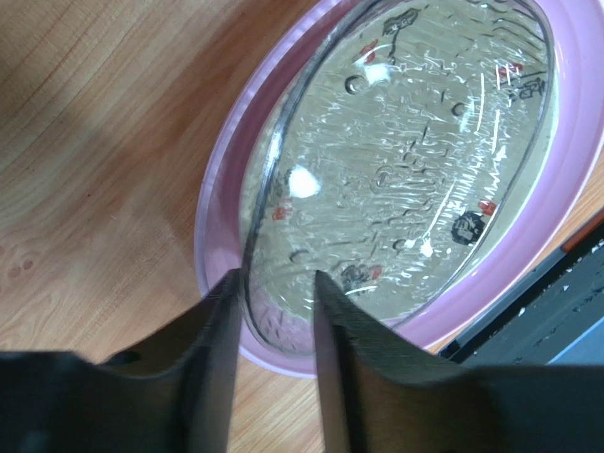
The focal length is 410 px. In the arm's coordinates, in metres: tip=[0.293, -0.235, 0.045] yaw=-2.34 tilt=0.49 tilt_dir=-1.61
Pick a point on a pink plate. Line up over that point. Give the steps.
Pink plate: pixel (576, 141)
Spot straight below the gripper: (263, 258)
Error right in the image ≈ 0.152 m
Error up in the image ≈ 0.031 m
Image right, in the arm's axes = (cos(yaw), sin(yaw)) = (cos(-2.34), sin(-2.34)) = (-0.696, -0.718)
Image up, in the arm's axes = (-sin(yaw), cos(yaw)) = (0.718, -0.696)
Move = error right × image right + error up × image up = 0.152 × (-0.696, -0.718) + 0.031 × (0.718, -0.696) = (-0.084, -0.131) m
New position = tip + move = (0.293, -0.235) + (-0.084, -0.131) = (0.209, -0.366) m
Distance to move = √((-0.084)² + (-0.131)²) = 0.156 m
Lined up already (within 0.02 m)? 0.156 ≥ 0.02, so no
